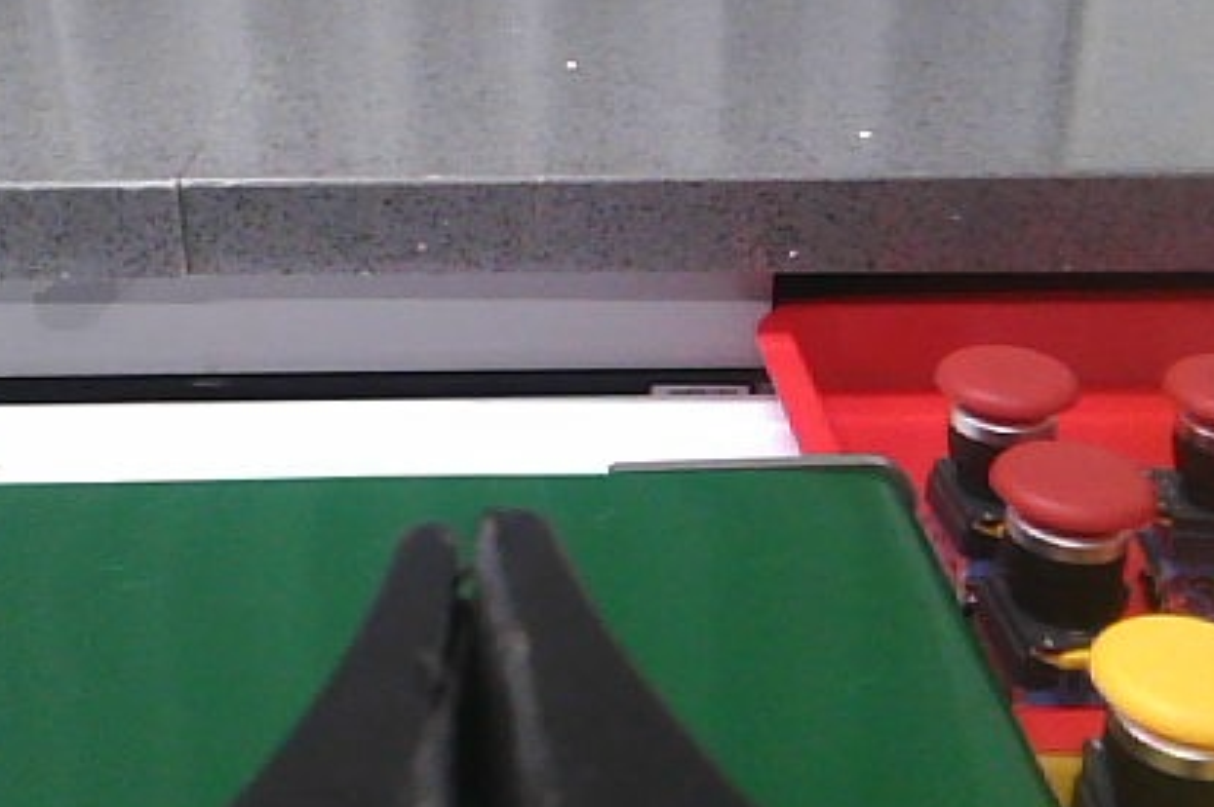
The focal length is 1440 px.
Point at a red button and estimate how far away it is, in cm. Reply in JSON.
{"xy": [1069, 489], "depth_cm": 35.5}
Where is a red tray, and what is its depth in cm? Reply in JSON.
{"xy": [846, 358], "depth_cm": 55.3}
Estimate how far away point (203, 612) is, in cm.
33.3
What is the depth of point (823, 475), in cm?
38.1
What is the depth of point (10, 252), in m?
0.544
